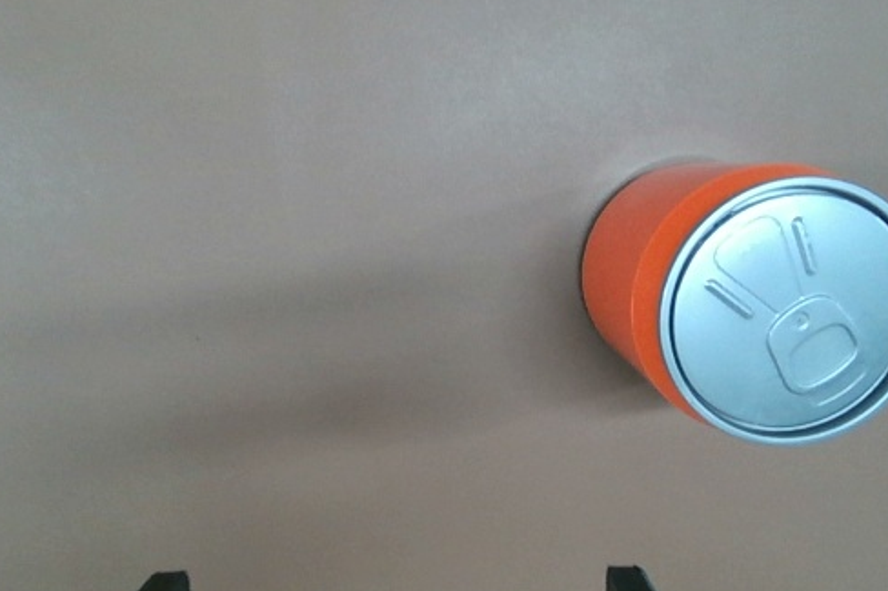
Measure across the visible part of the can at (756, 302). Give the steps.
True size ≈ 17.1 cm
Edges: (756, 164), (756, 440)
Apparent size = 440 − 164 = 276 px
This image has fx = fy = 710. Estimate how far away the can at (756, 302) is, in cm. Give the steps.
Depth = focal length × true size / apparent size = 710 × 17.1 / 276 = 44.0 cm
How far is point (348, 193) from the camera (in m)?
0.611
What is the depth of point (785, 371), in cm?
42.9
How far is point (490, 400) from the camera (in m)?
0.652
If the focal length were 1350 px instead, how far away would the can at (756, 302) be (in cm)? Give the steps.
Depth = focal length × true size / apparent size = 1350 × 17.1 / 276 = 83.6 cm
